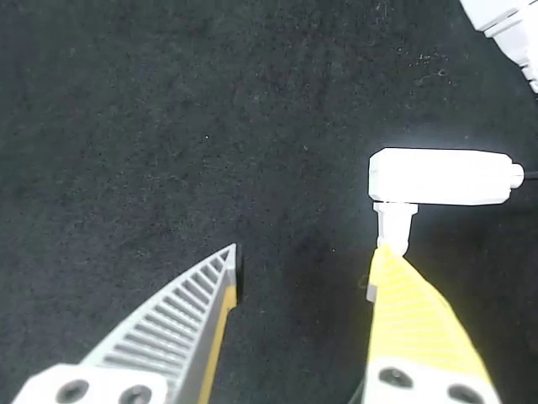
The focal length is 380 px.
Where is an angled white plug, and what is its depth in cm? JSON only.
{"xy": [440, 177], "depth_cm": 14.5}
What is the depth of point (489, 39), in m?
0.182
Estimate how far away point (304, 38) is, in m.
0.182
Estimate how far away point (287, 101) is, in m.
0.177
